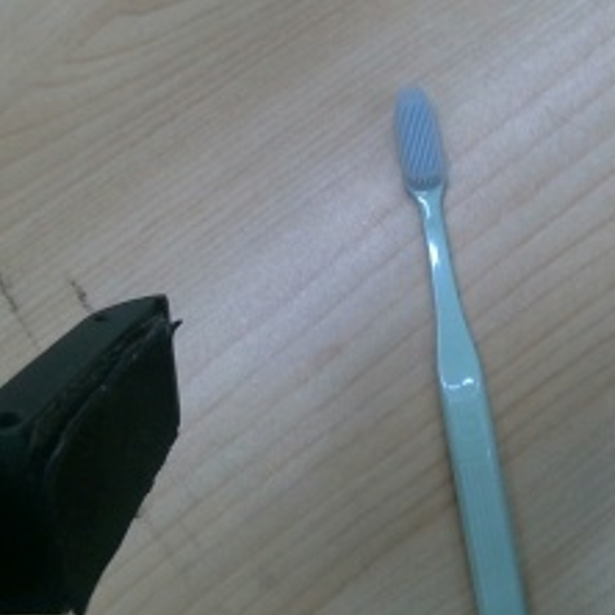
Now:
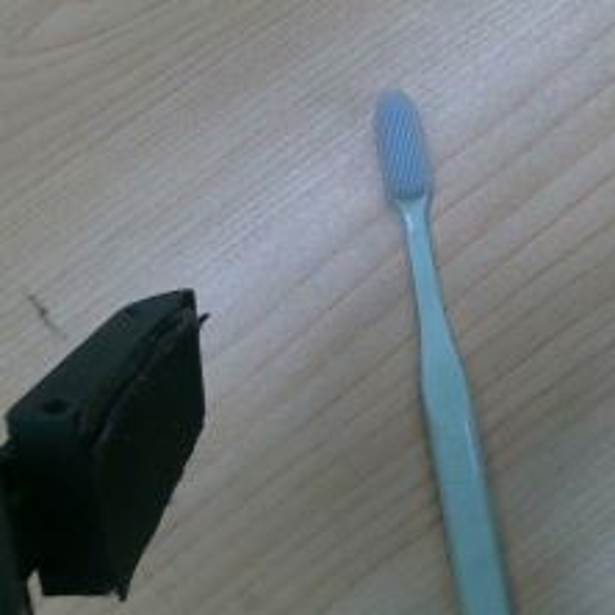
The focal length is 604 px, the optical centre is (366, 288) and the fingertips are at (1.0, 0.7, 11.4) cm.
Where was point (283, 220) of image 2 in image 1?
[308, 209]
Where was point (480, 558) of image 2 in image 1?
[494, 543]
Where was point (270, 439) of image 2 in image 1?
[289, 418]
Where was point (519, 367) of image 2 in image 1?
[532, 349]
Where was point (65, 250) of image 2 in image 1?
[106, 238]
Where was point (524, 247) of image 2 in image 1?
[536, 235]
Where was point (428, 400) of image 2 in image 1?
[442, 382]
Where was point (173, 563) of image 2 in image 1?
[193, 541]
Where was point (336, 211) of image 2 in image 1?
[357, 201]
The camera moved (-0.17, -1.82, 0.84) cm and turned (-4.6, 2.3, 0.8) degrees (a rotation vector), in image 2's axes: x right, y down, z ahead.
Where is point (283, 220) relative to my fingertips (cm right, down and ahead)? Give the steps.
In image 1: (308, 209)
Lens distortion: small
With the camera's turn undone = (308, 209) rotated by (4.6, -2.3, -0.8) degrees = (281, 160)
Parallax in y = 160 - 220 = -60 px
Pixels from centre = 160 - 288 = -128 px
Depth = (focal length * move down - pixels from centre * move ahead) / parallax = (604 * (-1.82) - (-128) * 0.84) / (-60) = (-1099.28 - (-107.52)) / (-60) = -991.76 / (-60) = 16.5 cm
Right of the camera = (x - centre x) * depth / focal length = (283 - 366) * 16.5 / 604 = -2.3 cm
Down from the camera = (y - centre y) * depth / focal length = (220 - 288) * 16.5 / 604 = -1.9 cm
From the fingertips = (right, down, depth) - fingertips = (-2.3, -1.9, 16.5) - (1.0, 0.7, 11.4) = (-3.3, -2.6, 5.1) cm
Would closing now pinch that exact spot? no
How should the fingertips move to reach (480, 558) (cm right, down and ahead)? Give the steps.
In image 1: (494, 543)
Lens distortion: small
With the camera's turn undone = (494, 543) rotated by (4.6, -2.3, -0.8) degrees = (469, 484)
Parallax in y = 484 - 558 = -74 px
Pixels from centre = 484 - 288 = 196 px
Depth = (focal length * move down - pixels from centre * move ahead) / parallax = (604 * (-1.82) - 196 * 0.84) / (-74) = (-1099.28 - 164.64) / (-74) = -1263.92 / (-74) = 17.1 cm
Right of the camera = (x - centre x) * depth / focal length = (480 - 366) * 17.1 / 604 = 3.2 cm
Down from the camera = (y - centre y) * depth / focal length = (558 - 288) * 17.1 / 604 = 7.6 cm
From the fingertips = (right, down, depth) - fingertips = (3.2, 7.6, 17.1) - (1.0, 0.7, 11.4) = (2.2, 6.9, 5.7) cm
Would closing now pinch that exact spot? no
